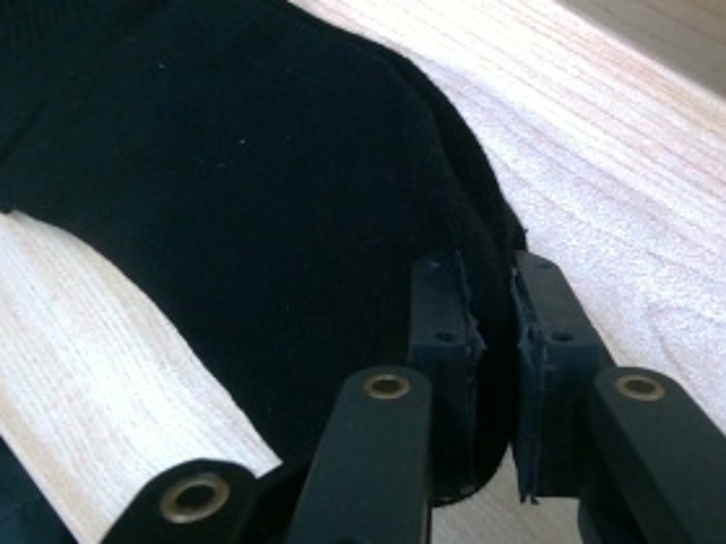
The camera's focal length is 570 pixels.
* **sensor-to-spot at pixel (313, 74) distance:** 14.1 centimetres
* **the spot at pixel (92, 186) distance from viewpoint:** 16.5 centimetres
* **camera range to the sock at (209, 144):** 15.0 centimetres
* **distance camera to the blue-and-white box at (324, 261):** not in frame
